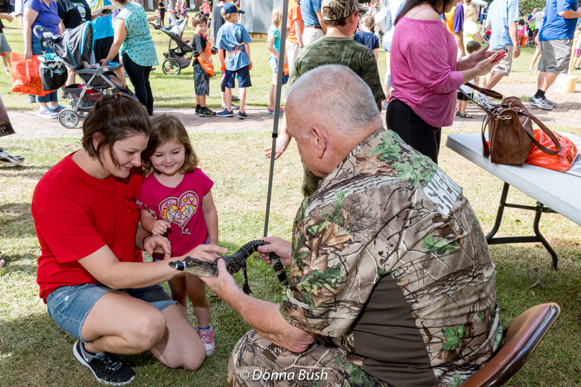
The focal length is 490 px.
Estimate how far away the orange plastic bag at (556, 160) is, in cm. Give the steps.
Edges: (531, 146), (576, 157)
Physical size: about 29.3 cm
Size in the image = sqrt((576 - 531)^2 + (157 - 146)^2) = 46 px
Depth = focal length * physical size / size in the image = 490 * 29.3 / 46 = 312.1 cm
